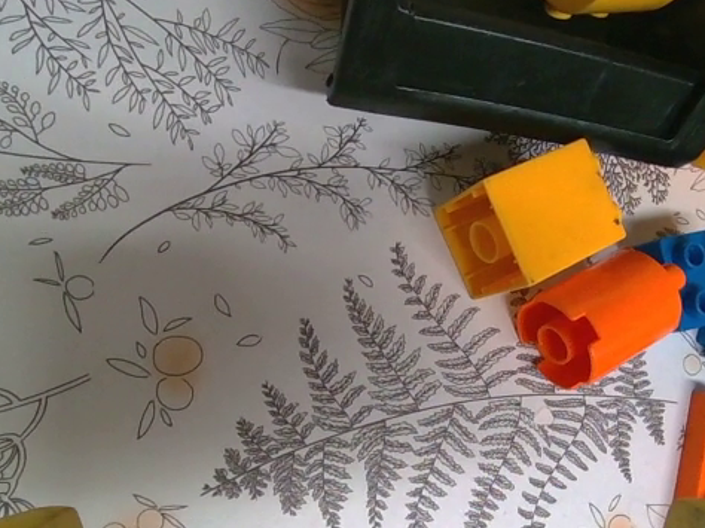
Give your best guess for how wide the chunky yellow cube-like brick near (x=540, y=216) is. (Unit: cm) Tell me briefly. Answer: Just about 3.1 centimetres.
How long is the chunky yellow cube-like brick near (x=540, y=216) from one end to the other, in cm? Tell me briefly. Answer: 4.9 centimetres, roughly.
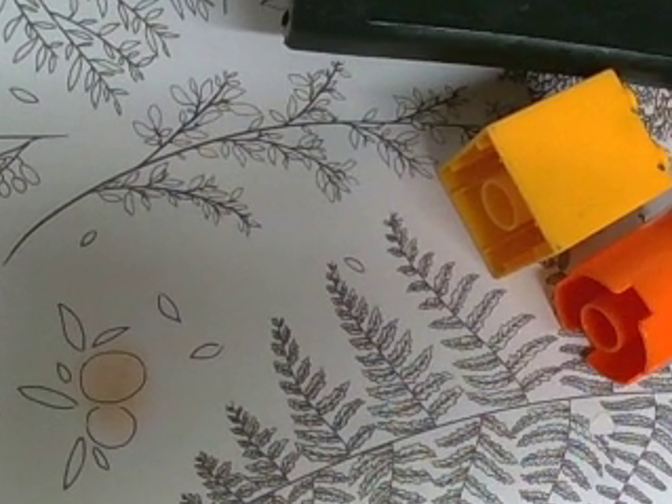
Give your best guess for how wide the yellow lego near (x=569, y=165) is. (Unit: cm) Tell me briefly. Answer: Just about 3.2 centimetres.
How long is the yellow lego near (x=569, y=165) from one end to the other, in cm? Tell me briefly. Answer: 4.9 centimetres, roughly.
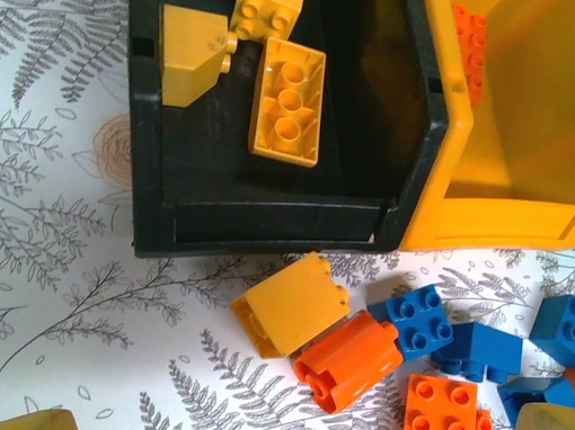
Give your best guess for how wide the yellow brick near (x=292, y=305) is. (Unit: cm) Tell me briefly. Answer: Just about 3.1 centimetres.
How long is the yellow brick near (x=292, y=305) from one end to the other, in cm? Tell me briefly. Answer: 4.8 centimetres, roughly.
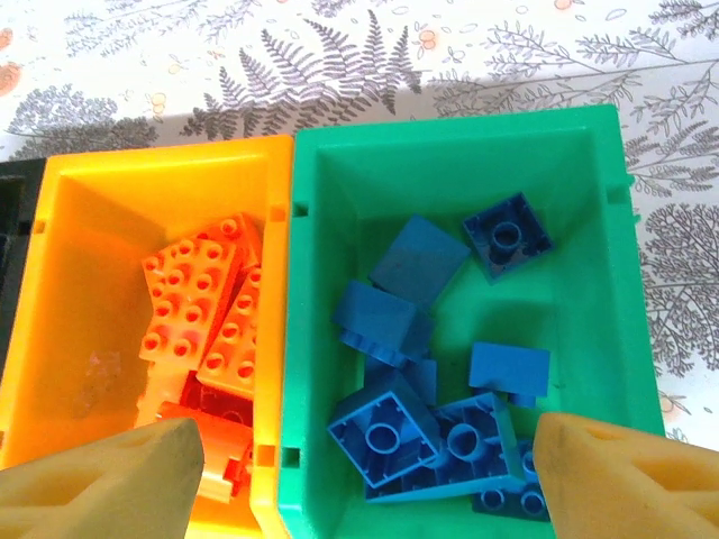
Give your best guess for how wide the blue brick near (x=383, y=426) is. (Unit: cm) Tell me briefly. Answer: Just about 3.5 centimetres.
